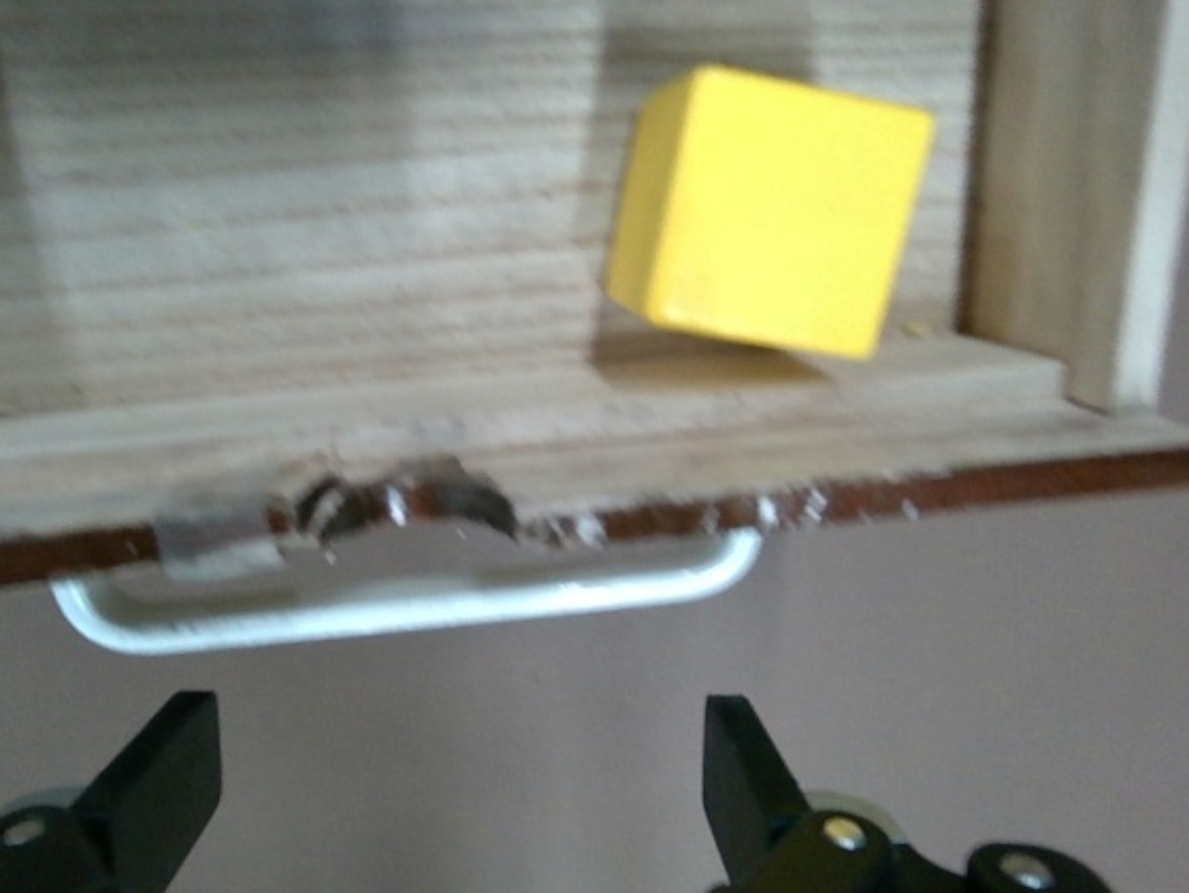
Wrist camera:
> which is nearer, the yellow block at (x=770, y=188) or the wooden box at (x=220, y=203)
The yellow block, by the look of it.
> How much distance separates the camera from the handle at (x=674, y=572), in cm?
20.1 centimetres.
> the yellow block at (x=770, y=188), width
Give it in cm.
That'd be about 6.2 centimetres.
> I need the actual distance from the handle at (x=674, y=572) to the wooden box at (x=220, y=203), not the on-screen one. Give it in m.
About 0.141 metres, straight-line.
